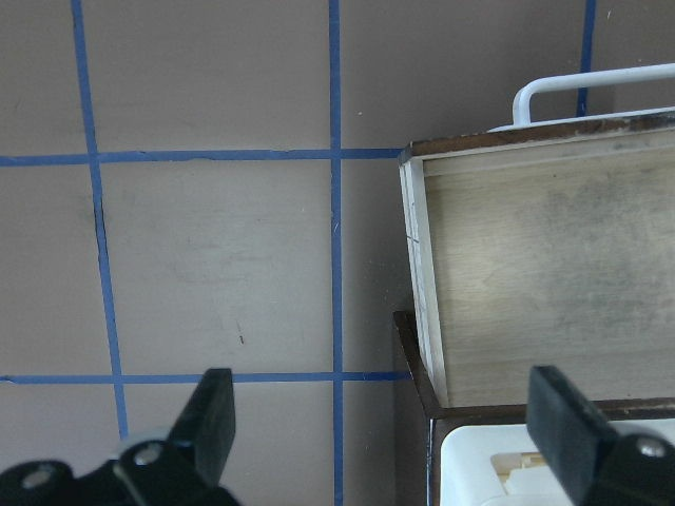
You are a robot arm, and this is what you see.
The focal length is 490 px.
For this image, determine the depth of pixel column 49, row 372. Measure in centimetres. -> About 53 cm.
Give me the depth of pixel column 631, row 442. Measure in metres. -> About 0.10 m.
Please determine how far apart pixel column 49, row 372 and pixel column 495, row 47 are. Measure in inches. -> About 23 in.
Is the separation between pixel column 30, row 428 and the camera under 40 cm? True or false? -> False.
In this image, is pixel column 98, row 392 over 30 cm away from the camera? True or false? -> True.
